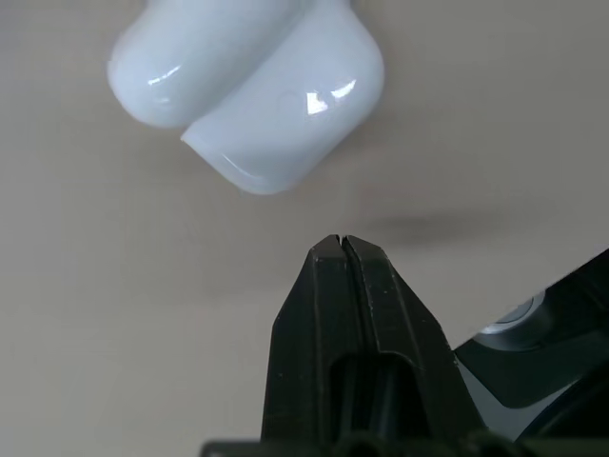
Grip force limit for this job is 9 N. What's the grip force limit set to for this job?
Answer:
The grip force limit is 9 N.
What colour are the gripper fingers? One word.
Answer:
Black
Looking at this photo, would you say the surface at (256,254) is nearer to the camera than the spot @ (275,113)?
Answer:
No
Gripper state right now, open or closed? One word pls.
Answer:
Closed
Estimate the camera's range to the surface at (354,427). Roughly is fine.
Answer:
7 cm
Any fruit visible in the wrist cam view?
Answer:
No, there's no fruit in view.
